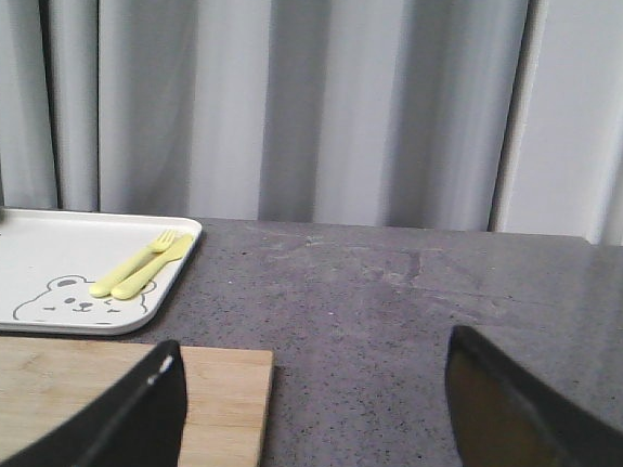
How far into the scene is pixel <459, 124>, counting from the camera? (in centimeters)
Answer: 71.6 cm
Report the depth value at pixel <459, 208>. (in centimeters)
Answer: 74.9 cm
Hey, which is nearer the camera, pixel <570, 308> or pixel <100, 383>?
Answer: Pixel <100, 383>
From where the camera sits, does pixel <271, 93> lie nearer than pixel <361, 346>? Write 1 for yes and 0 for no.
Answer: 0
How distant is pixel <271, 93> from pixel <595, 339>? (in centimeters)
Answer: 46.5 cm
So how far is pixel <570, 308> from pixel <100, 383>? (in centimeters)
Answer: 44.6 cm
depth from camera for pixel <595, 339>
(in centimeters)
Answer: 49.2 cm
